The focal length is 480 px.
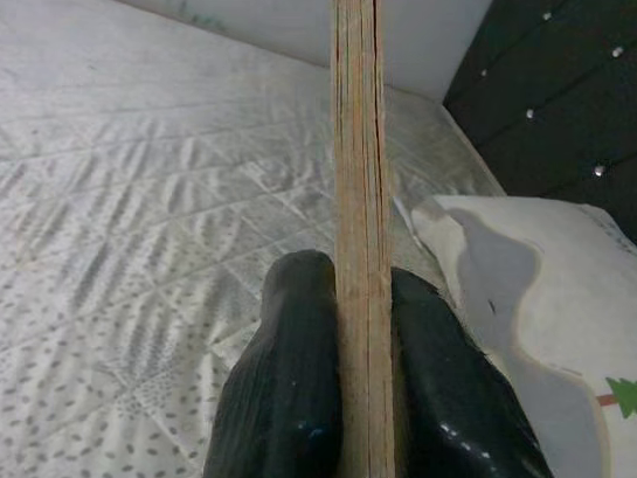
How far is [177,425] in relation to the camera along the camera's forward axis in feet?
1.450

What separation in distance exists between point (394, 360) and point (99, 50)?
111.2 cm

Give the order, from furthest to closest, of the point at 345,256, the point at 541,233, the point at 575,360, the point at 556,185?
the point at 556,185 > the point at 541,233 > the point at 575,360 > the point at 345,256

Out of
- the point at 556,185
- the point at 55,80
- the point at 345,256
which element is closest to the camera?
the point at 345,256

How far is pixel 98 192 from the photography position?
657 millimetres

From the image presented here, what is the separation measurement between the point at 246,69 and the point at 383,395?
3.999ft

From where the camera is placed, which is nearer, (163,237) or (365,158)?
(365,158)

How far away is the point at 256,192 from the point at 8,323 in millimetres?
412

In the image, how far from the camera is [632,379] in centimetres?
49.2

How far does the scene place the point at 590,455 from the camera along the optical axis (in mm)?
461

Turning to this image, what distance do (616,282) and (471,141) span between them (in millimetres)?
768

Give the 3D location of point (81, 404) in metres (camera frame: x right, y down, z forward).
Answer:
(-0.216, 0.152, 0.428)

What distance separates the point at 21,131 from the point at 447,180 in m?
0.818

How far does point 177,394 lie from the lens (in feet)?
1.532

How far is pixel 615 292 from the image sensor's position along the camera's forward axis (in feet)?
1.894

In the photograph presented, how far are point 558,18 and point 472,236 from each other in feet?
2.216

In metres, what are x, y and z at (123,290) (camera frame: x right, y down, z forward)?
(-0.223, 0.059, 0.542)

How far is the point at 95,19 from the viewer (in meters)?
1.113

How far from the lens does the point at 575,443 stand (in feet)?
1.557

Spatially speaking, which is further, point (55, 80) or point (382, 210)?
point (55, 80)

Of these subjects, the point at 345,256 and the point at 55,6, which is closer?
the point at 345,256

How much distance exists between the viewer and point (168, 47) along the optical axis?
112.5cm

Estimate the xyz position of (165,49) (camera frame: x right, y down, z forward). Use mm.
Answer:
(-355, -439, 1113)
